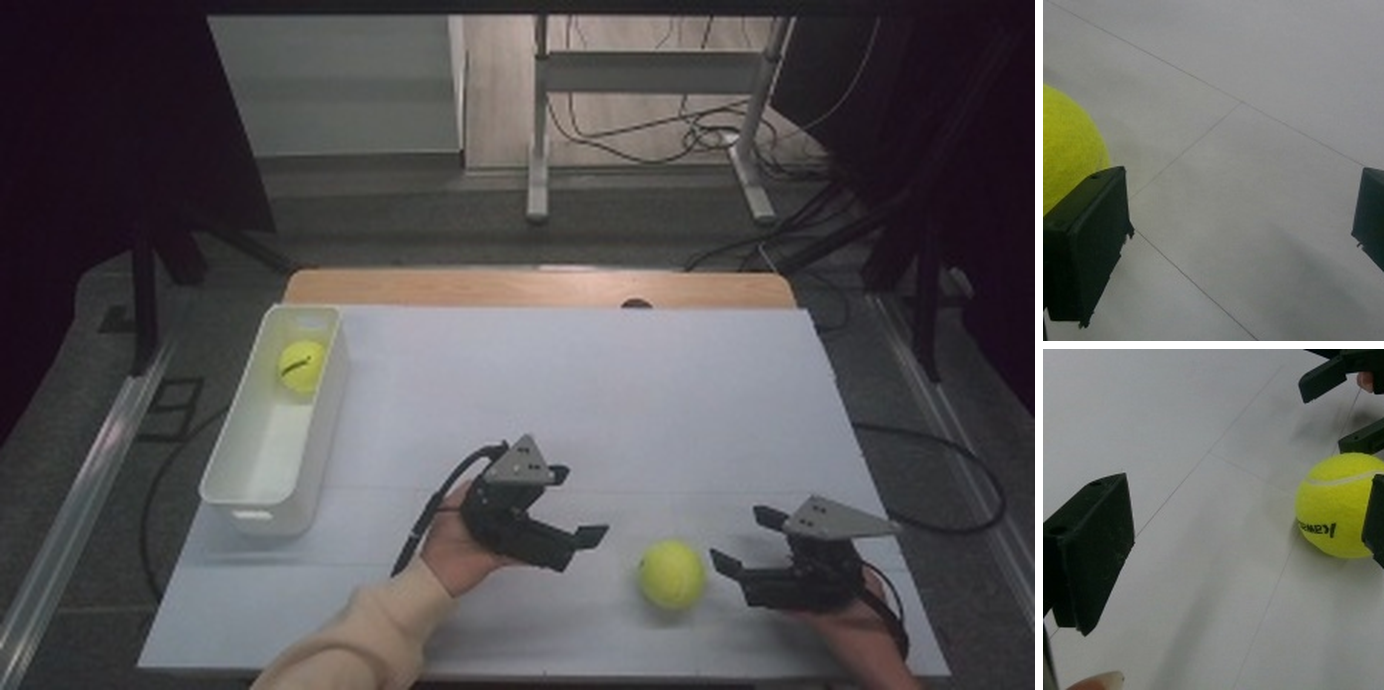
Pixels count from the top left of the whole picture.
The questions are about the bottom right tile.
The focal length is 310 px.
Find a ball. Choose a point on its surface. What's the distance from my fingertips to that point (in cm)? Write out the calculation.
Where the fingertips would meet: at (1242, 506), depth ~ 10.8 cm
Ball: at (1339, 504), depth ~ 16.9 cm
Ahead = object depth - fingertip depth = 16.9 - 10.8 = 6.1 cm
Right of the fingertips ~ 5.6 cm
Down from the fingertips ~ -0.4 cm
Straight-line distance = sqrt(ahead**2 + right**2 + down**2) = sqrt(6.1**2 + 5.6**2 + (-0.4)**2) = 8.3 cm
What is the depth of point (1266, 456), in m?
0.263
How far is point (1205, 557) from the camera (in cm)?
19.6
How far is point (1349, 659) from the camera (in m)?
0.174
